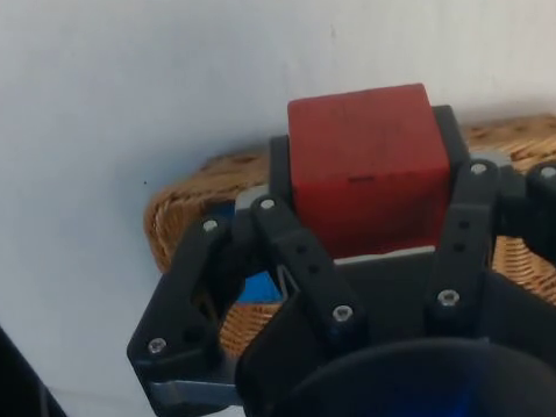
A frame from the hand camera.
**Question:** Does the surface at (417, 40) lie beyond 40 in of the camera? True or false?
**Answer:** False.

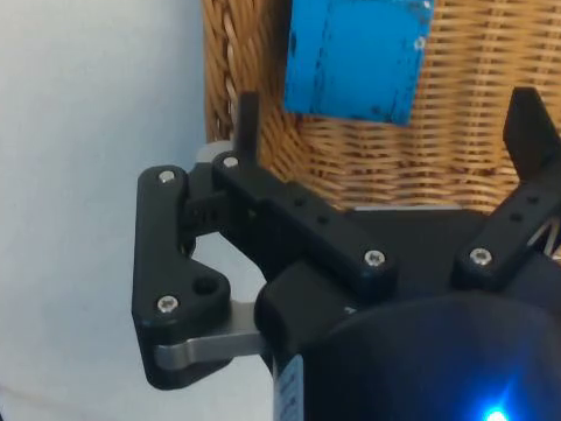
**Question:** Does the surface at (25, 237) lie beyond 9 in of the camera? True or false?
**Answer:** True.

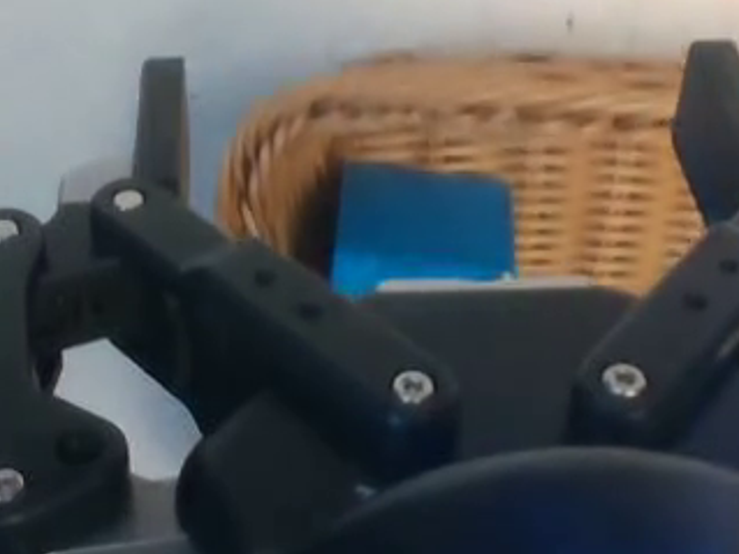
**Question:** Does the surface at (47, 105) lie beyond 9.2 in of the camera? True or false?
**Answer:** True.

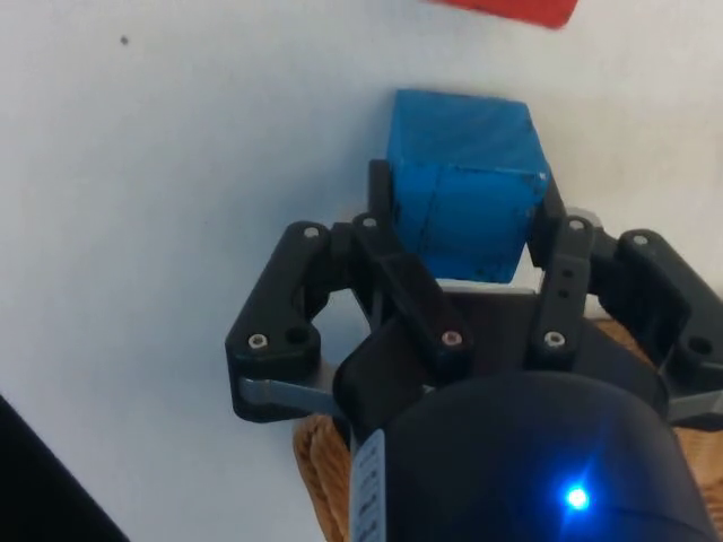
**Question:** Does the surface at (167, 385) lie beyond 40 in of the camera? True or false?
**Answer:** False.

